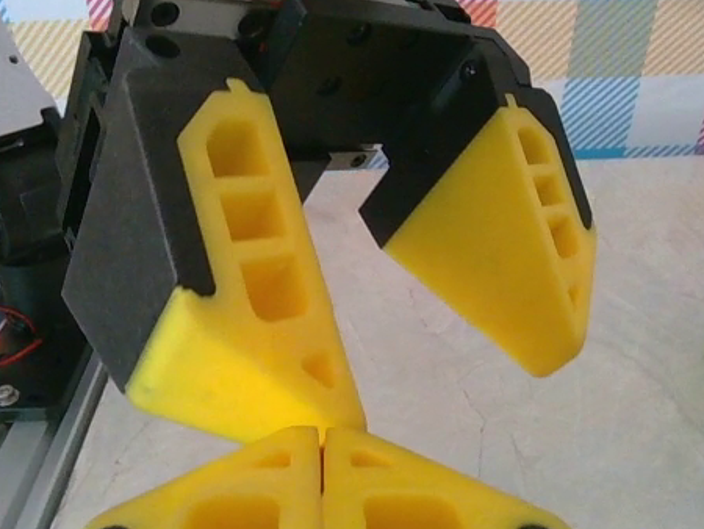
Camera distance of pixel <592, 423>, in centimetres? It's 36.8 centimetres away.
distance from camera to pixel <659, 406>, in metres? 0.379 metres or so.
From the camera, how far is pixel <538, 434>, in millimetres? Its depth is about 361 millimetres.
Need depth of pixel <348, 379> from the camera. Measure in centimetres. It's roughly 9.9 centimetres from the lens.
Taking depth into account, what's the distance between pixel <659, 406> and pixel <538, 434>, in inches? Roughly 3.1 inches in a straight line.
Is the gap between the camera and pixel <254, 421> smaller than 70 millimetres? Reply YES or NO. NO
